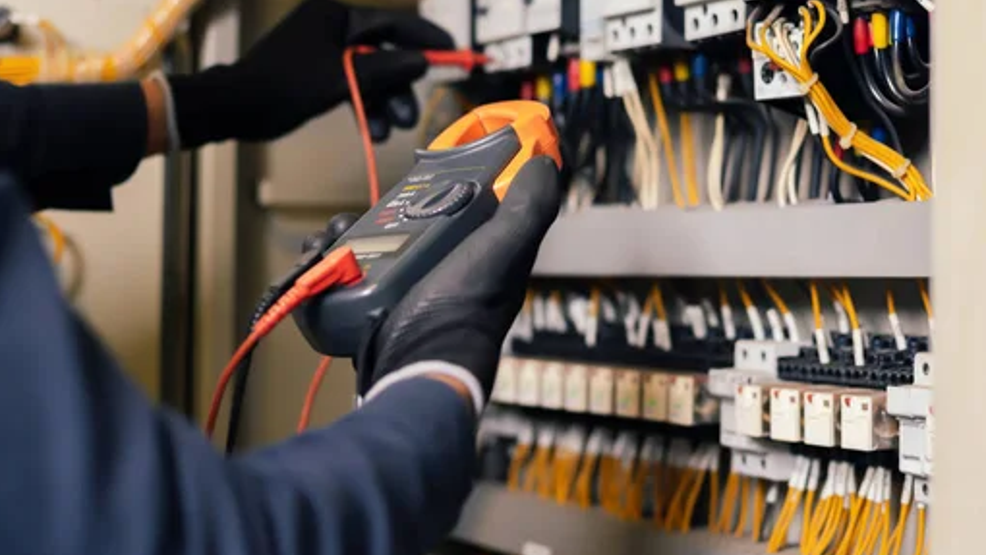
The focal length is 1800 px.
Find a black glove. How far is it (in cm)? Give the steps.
Pixel: (310, 76)
Opposite edges: (174, 111), (449, 37)
Size in the image = sqrt((449 - 174)**2 + (111 - 37)**2) = 285 px
Real size ~ 20.6 cm
Depth = focal length * real size / size in the image = 1800 * 20.6 / 285 = 130.1 cm
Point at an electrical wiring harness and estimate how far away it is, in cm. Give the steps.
Pixel: (828, 107)
Opposite edges: (764, 22), (907, 200)
Size in the image = sqrt((907 - 764)**2 + (200 - 22)**2) = 228 px
Real size ~ 14.8 cm
Depth = focal length * real size / size in the image = 1800 * 14.8 / 228 = 116.8 cm
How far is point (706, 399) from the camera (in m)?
1.27
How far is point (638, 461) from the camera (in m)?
1.34
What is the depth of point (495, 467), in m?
1.45
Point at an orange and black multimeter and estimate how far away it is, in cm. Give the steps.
Pixel: (428, 217)
Opposite edges: (310, 343), (534, 103)
Size in the image = sqrt((534 - 310)**2 + (343 - 103)**2) = 328 px
Real size ~ 18.2 cm
Depth = focal length * real size / size in the image = 1800 * 18.2 / 328 = 99.9 cm
